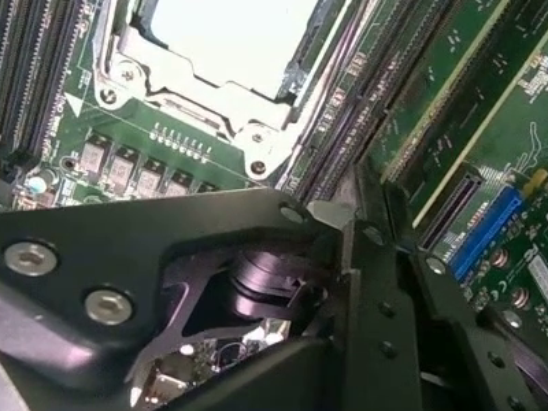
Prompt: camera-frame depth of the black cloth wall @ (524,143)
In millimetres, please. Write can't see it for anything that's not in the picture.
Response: can't see it

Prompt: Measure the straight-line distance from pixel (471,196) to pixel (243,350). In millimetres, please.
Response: 114 millimeters or so.

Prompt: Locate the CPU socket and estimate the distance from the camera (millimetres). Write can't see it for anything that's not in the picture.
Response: (233,7), 169 millimeters

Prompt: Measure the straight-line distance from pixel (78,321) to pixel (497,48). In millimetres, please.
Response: About 144 millimeters, straight-line.

